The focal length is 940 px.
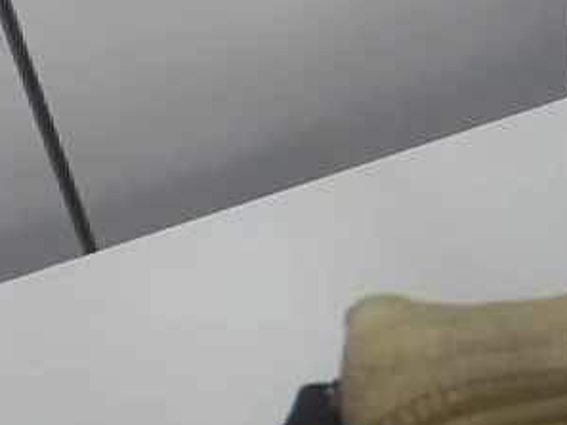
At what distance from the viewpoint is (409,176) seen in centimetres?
51.3

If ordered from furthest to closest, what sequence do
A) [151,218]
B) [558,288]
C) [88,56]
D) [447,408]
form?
[151,218], [88,56], [558,288], [447,408]

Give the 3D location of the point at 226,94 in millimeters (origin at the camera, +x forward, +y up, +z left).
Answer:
(557, 70, 34)

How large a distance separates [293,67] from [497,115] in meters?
0.164

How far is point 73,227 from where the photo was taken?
57.4 cm

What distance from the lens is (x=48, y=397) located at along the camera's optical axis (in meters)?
0.428

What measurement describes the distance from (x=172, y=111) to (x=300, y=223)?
113 millimetres

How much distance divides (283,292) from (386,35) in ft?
0.643

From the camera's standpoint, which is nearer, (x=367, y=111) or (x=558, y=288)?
(x=558, y=288)

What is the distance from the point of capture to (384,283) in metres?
0.453

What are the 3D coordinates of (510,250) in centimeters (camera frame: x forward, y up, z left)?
(45.9, -1.9, -11.3)

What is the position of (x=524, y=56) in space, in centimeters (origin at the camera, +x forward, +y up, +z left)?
(61.7, 10.5, -16.0)

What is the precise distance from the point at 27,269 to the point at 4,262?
0.015 m

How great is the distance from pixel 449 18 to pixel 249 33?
0.131 metres

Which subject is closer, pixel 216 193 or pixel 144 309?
pixel 144 309

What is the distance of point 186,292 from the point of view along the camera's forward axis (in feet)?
1.531

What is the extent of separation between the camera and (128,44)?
51.5cm

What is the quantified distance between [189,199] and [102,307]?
0.473 feet

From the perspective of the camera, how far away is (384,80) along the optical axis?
59.1 cm

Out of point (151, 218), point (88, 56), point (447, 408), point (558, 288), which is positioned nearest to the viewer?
point (447, 408)

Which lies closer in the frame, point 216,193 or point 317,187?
point 317,187

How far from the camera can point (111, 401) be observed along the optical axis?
1.382 feet

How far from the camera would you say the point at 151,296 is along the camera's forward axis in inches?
18.41
